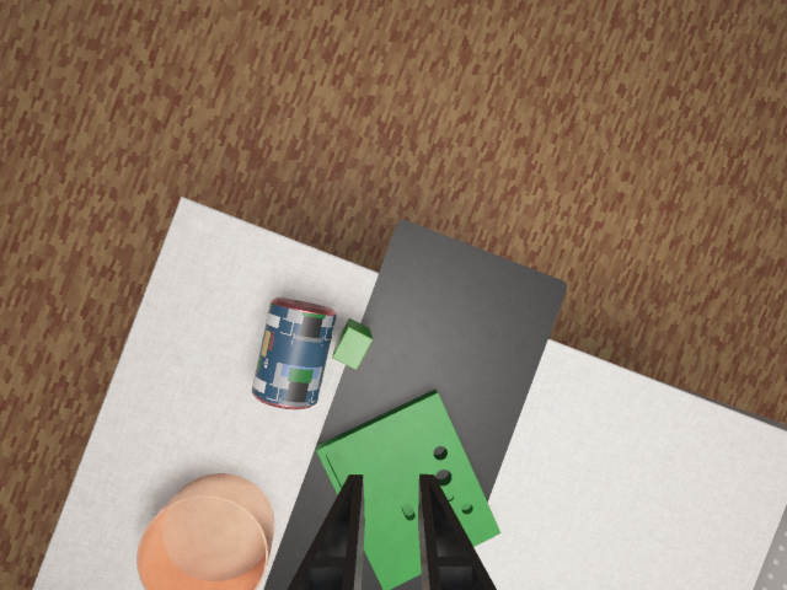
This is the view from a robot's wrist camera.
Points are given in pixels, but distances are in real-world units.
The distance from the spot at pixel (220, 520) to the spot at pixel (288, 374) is 22 centimetres.
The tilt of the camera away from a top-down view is 6°.
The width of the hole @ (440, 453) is 2 centimetres.
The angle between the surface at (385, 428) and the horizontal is 0°.
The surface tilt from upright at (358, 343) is 90°.
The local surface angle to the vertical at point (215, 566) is 90°.
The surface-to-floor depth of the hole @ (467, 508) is 1 centimetre.
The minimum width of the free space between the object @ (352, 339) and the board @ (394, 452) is 8 centimetres.
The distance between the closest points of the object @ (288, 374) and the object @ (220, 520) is 11 centimetres.
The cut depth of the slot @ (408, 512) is 1 centimetre.
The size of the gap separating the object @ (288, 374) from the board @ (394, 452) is 6 centimetres.
